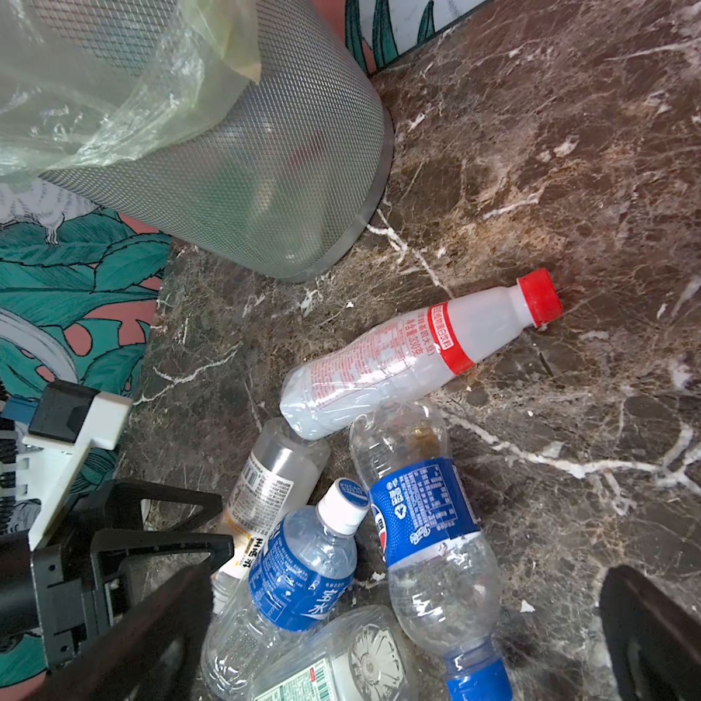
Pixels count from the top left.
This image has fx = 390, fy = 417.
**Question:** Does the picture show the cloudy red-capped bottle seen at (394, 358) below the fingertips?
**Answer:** no

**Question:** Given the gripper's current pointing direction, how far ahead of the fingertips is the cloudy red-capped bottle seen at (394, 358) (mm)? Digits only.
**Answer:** 167

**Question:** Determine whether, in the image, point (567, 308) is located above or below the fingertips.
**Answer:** above

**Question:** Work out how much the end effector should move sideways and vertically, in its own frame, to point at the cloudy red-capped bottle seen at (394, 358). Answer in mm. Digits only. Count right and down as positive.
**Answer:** -3, 25

